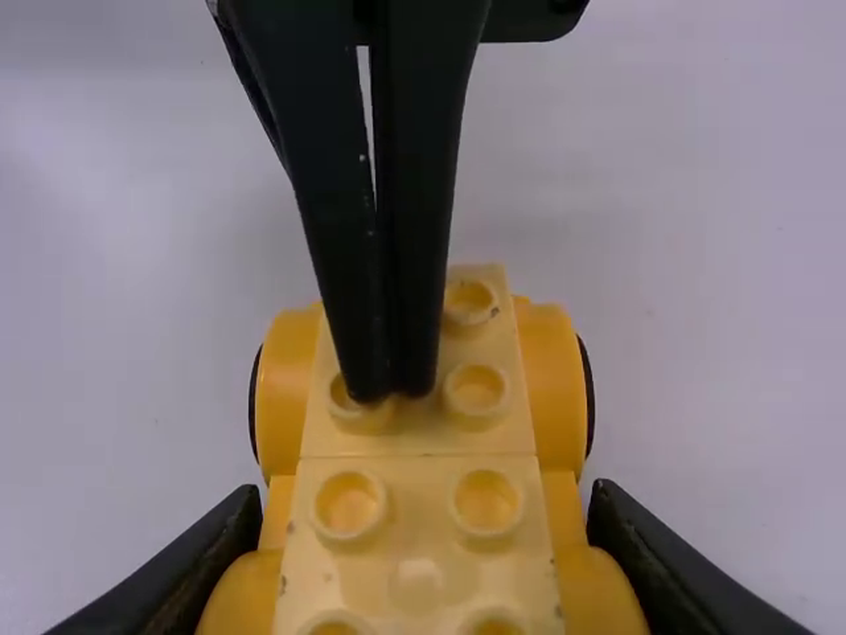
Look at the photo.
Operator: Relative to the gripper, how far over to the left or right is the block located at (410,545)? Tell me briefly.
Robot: For the block located at (410,545): 0.002 metres left.
